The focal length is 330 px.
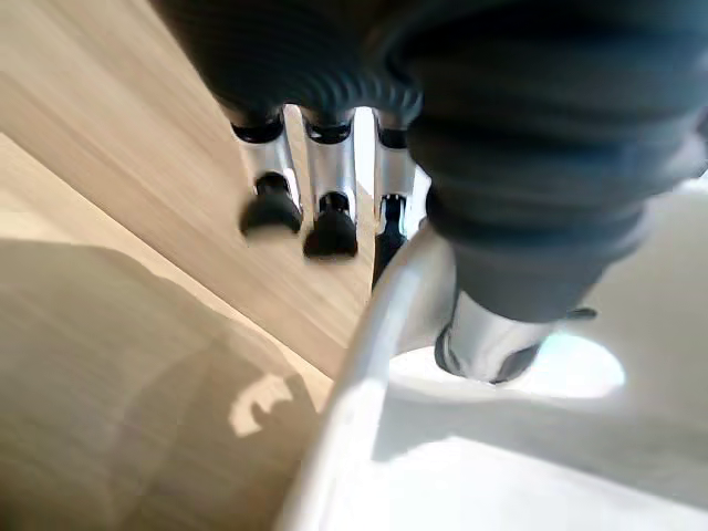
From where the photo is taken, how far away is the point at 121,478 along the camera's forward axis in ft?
0.30

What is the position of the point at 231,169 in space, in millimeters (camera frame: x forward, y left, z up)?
(128, 51, 40)

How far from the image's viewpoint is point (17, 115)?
97mm

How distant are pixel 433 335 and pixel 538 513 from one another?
0.228 feet

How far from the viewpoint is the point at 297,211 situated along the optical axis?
13.5 cm

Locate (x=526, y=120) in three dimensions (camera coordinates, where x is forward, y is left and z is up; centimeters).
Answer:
(4.5, -2.2, 2.1)

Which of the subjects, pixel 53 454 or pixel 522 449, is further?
pixel 522 449

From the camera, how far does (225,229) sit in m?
0.13

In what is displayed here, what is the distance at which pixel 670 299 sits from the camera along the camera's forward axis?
97 mm

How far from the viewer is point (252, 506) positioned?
0.357 feet

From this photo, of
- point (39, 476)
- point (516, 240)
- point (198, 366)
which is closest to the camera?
point (516, 240)

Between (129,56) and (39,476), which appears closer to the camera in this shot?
(39,476)

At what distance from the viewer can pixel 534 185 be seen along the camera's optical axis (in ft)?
0.16

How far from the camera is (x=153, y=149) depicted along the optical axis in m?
0.12

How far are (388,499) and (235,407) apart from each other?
0.06 metres

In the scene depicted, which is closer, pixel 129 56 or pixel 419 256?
pixel 419 256

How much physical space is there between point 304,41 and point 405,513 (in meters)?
0.11

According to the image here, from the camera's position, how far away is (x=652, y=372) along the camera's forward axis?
0.10 m

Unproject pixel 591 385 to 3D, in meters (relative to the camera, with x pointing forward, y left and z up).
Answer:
(0.099, -0.067, -0.033)

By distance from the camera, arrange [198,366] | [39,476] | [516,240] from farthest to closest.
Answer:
[198,366] → [39,476] → [516,240]

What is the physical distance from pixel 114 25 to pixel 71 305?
93 mm

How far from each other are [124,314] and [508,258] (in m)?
0.11

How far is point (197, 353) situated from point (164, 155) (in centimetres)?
7.0
